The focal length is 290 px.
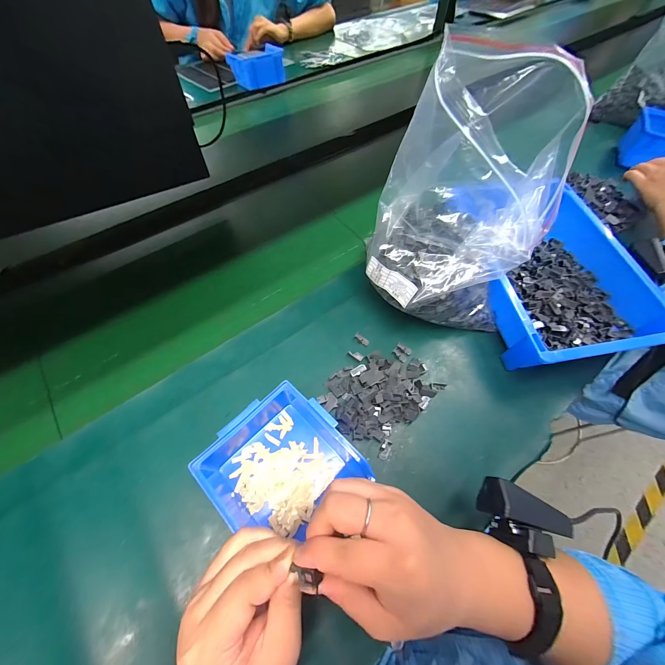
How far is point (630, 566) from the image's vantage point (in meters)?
0.86

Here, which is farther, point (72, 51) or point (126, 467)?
point (72, 51)

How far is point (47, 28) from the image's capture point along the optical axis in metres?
0.36

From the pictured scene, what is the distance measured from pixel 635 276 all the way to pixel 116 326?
0.73 meters

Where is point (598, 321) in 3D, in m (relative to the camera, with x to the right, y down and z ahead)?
(0.380, -0.016, 0.406)

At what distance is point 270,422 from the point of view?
342mm

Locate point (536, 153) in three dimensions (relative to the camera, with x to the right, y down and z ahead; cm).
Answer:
(20.0, -17.5, 28.0)

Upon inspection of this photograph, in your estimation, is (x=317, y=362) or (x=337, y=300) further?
(x=337, y=300)

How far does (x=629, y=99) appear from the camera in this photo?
67.6 centimetres

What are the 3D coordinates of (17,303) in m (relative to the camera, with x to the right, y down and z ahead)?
(-0.434, -0.041, 0.393)

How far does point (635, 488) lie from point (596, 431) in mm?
202

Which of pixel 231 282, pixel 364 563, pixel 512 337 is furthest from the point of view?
pixel 231 282

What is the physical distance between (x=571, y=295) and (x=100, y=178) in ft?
2.53

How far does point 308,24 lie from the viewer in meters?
1.01

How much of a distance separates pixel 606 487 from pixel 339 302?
1.24m

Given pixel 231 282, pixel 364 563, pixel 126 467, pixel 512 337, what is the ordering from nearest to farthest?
pixel 364 563, pixel 126 467, pixel 512 337, pixel 231 282

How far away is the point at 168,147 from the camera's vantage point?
0.49 m

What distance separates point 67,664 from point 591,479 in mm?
1399

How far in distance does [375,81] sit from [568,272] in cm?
77.5

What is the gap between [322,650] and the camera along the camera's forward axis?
0.26 metres

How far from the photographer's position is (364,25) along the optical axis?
101.7 cm

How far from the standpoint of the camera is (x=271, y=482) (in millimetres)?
311
